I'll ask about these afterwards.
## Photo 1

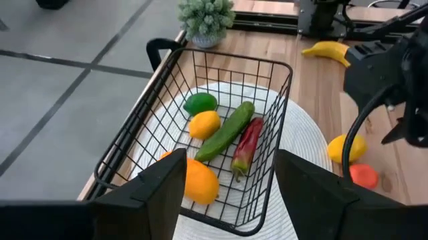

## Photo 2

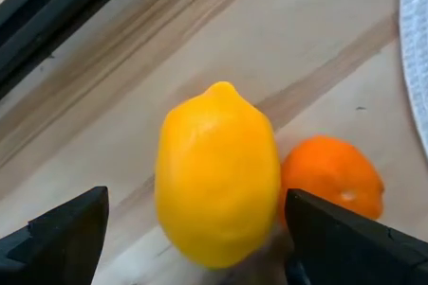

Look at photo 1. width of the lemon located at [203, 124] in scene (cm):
6.0
